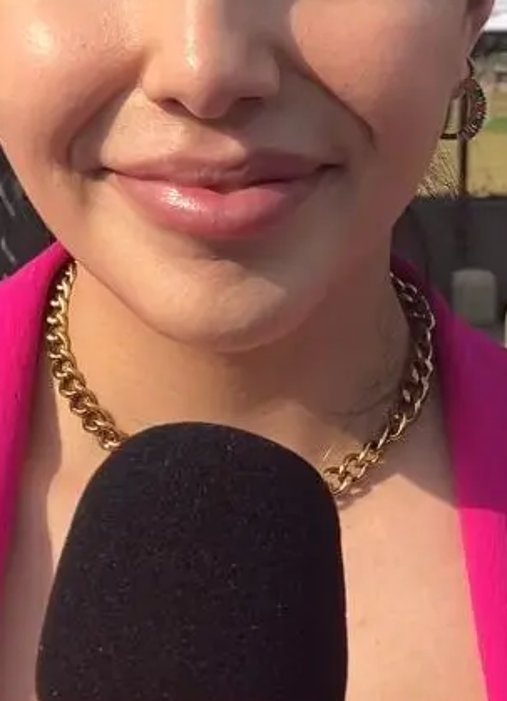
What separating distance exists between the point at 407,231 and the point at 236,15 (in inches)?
26.5

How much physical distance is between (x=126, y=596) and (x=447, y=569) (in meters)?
0.47

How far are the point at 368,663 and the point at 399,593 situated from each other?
0.07 metres

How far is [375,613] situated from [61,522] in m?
0.26

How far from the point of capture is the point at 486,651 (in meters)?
1.12

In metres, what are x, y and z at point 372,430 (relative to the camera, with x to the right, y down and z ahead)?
(0.10, 0.07, 1.27)

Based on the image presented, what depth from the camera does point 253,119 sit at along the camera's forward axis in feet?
3.12

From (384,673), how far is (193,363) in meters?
0.29

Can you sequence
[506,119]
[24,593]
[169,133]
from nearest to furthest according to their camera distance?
[169,133], [24,593], [506,119]

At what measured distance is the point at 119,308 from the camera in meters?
1.21

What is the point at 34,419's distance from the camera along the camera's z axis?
1.25m

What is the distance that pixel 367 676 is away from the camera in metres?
1.17

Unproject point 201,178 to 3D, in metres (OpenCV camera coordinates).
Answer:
(-0.03, -0.11, 0.96)

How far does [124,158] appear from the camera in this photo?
0.98 metres

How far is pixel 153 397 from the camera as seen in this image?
119 cm

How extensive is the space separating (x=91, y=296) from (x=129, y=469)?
1.28 ft

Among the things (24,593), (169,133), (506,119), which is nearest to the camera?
(169,133)

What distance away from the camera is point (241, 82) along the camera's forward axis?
929 millimetres

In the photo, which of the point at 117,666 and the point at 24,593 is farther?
the point at 24,593

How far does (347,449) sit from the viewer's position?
1.25 m

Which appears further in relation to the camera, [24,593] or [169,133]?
[24,593]

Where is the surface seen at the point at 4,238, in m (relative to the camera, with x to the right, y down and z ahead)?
(-1.90, -0.86, 11.58)

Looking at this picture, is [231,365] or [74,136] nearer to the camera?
[74,136]
